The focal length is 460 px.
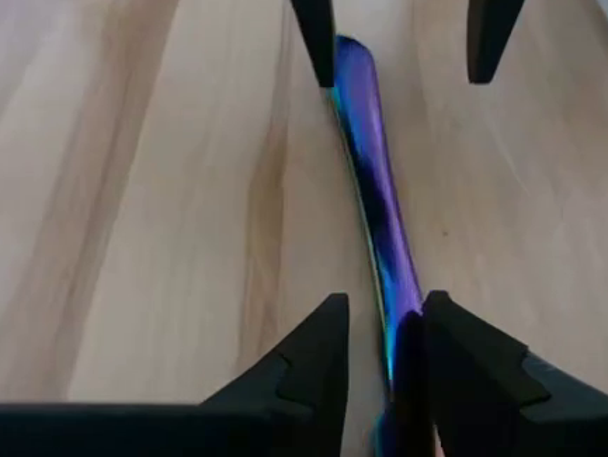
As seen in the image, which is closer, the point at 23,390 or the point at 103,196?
the point at 23,390

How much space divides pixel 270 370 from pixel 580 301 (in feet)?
0.29

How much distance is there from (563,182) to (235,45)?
12.5 cm

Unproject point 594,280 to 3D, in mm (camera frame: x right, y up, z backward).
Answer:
(78, -14, -115)

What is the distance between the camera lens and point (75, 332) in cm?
11.7

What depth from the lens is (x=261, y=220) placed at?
5.16 inches

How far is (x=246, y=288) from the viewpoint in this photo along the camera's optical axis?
0.12 m

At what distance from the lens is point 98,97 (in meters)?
0.16

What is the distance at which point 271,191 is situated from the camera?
136mm

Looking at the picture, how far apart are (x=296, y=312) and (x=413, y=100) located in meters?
0.09

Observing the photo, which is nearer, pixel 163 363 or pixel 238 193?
pixel 163 363

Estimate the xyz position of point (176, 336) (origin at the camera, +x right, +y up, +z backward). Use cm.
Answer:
(-3.1, -2.7, -11.5)

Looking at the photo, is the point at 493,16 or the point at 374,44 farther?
the point at 374,44

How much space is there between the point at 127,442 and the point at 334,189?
10.6cm

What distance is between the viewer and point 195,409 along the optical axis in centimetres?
3.6

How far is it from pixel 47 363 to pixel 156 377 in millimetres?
27

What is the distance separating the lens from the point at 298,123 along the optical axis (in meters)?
0.15

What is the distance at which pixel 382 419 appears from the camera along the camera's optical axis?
0.10 metres

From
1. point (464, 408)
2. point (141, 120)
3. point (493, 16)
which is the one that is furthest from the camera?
point (141, 120)

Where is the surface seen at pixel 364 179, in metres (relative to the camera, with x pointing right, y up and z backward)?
(0.018, 0.014, -0.132)

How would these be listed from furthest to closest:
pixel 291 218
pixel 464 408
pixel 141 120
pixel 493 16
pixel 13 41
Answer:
1. pixel 13 41
2. pixel 141 120
3. pixel 291 218
4. pixel 493 16
5. pixel 464 408

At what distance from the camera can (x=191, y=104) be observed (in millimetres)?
157

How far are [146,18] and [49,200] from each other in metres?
0.09
